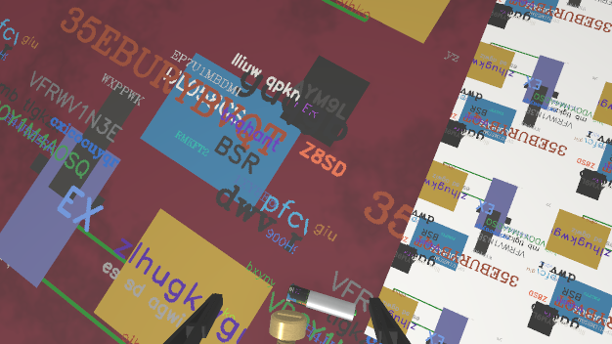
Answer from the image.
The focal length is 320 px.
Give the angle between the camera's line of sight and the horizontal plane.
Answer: 80 deg
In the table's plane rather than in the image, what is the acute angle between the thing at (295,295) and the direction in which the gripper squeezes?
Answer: 13 deg
